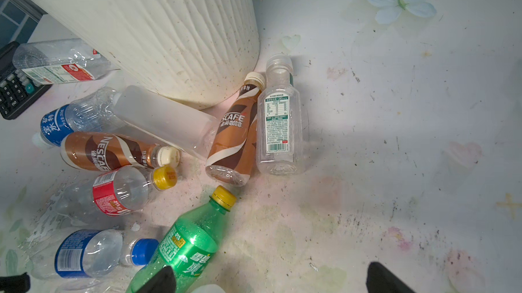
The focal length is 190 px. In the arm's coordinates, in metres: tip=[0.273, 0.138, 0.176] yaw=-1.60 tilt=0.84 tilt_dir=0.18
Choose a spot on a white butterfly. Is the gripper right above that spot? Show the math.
White butterfly: pixel (412, 3)
Spot straight below the gripper: (296, 253)
Gap right in the image ≈ 0.211 m
Gap up in the image ≈ 0.360 m
Image right, in the arm's axes = (cos(yaw), sin(yaw)) = (cos(-1.60), sin(-1.60)) = (-0.029, -1.000)
Image up, in the arm's axes = (-sin(yaw), cos(yaw)) = (1.000, -0.029)
Move = gap right * image right + gap up * image up = 0.211 * (-0.029, -1.000) + 0.360 * (1.000, -0.029) = (0.354, -0.221) m
New position = tip + move = (0.273, 0.138) + (0.354, -0.221) = (0.627, -0.083) m
Distance to move = sqrt(0.354^2 + (-0.221)^2) = 0.417 m
Lined up (within 0.02 m)? 0.417 >= 0.02, so no
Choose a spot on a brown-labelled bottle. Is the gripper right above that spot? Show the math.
Brown-labelled bottle: pixel (101, 151)
Spot straight below the gripper: (296, 253)
Gap right in the image ≈ -0.268 m
Gap up in the image ≈ 0.127 m
Image right, in the arm's axes = (cos(yaw), sin(yaw)) = (cos(-1.60), sin(-1.60)) = (-0.029, -1.000)
Image up, in the arm's axes = (-sin(yaw), cos(yaw)) = (1.000, -0.029)
Move = gap right * image right + gap up * image up = -0.268 * (-0.029, -1.000) + 0.127 * (1.000, -0.029) = (0.135, 0.264) m
New position = tip + move = (0.273, 0.138) + (0.135, 0.264) = (0.408, 0.402) m
Distance to move = sqrt(0.135^2 + 0.264^2) = 0.297 m
Lined up (within 0.02 m)? 0.297 >= 0.02, so no
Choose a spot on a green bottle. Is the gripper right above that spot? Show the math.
Green bottle: pixel (189, 244)
Spot straight below the gripper: (296, 253)
Gap right in the image ≈ -0.110 m
Gap up in the image ≈ 0.011 m
Image right, in the arm's axes = (cos(yaw), sin(yaw)) = (cos(-1.60), sin(-1.60)) = (-0.029, -1.000)
Image up, in the arm's axes = (-sin(yaw), cos(yaw)) = (1.000, -0.029)
Move = gap right * image right + gap up * image up = -0.110 * (-0.029, -1.000) + 0.011 * (1.000, -0.029) = (0.014, 0.110) m
New position = tip + move = (0.273, 0.138) + (0.014, 0.110) = (0.287, 0.248) m
Distance to move = sqrt(0.014^2 + 0.110^2) = 0.111 m
Lined up (within 0.02 m)? 0.111 >= 0.02, so no
